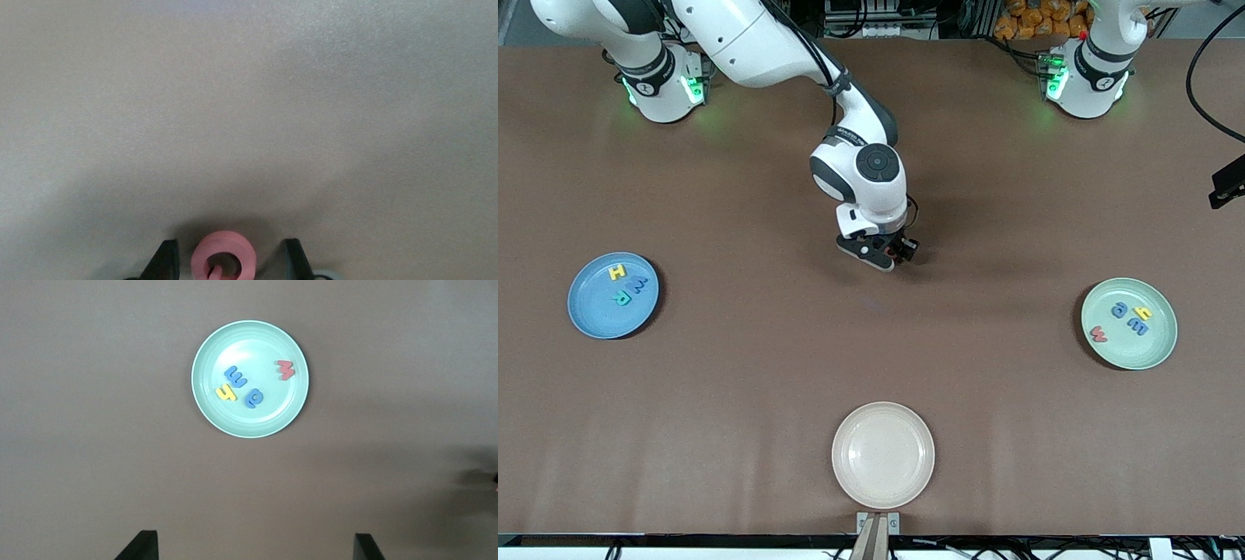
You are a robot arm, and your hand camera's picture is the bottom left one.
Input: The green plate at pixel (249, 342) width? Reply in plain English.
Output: About 20.0 cm, judging by the image.
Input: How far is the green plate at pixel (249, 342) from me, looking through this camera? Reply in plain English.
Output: Depth: 56.9 cm.
